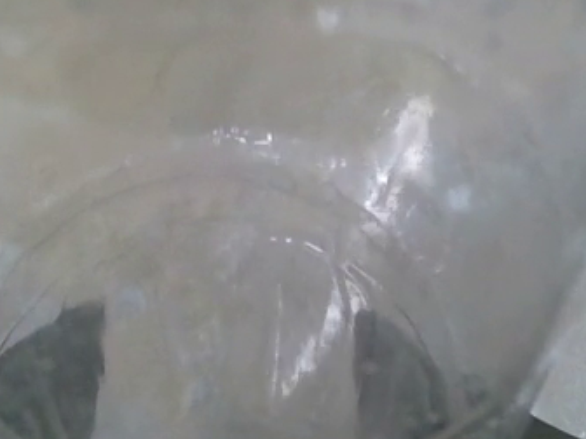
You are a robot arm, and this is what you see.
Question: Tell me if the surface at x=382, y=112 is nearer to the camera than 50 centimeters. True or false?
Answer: true

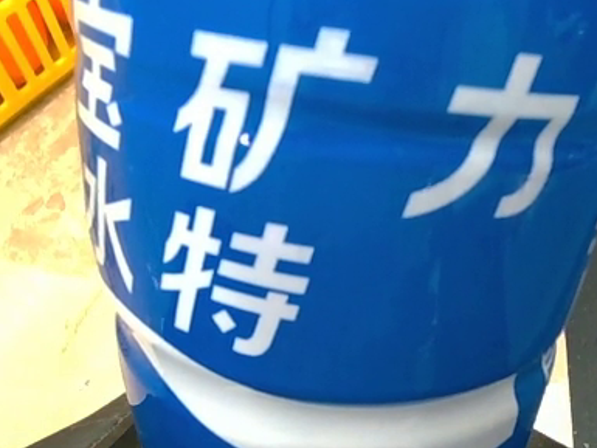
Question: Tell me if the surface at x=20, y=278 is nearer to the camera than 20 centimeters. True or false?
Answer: false

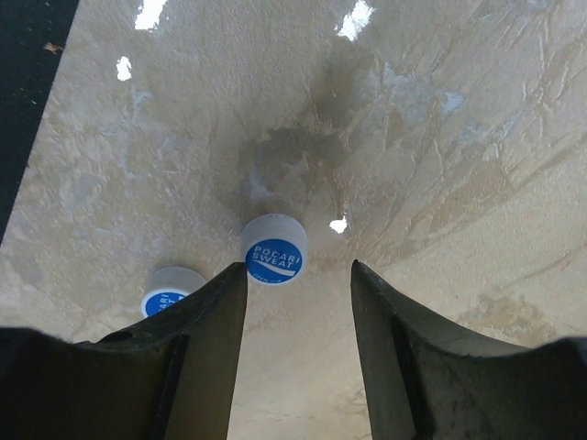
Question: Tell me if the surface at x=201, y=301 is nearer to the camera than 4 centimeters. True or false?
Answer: false

